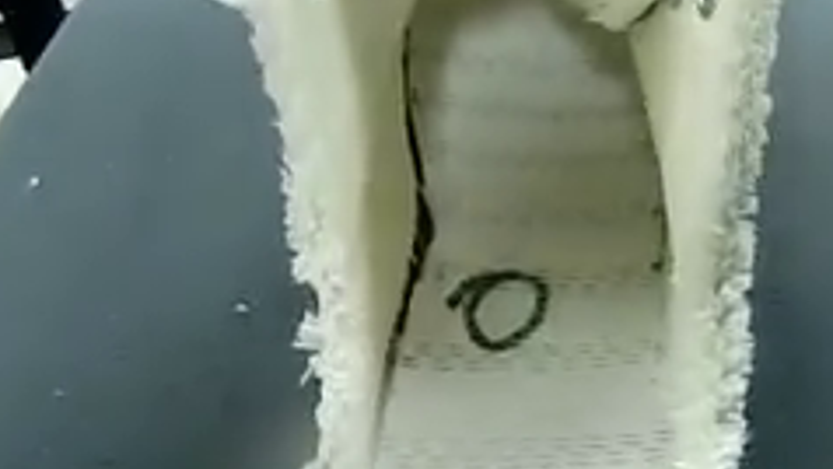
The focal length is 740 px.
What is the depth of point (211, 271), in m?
0.187
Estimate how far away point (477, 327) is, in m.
0.173
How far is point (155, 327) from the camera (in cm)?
17.4
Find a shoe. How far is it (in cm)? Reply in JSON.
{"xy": [530, 225], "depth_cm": 19.6}
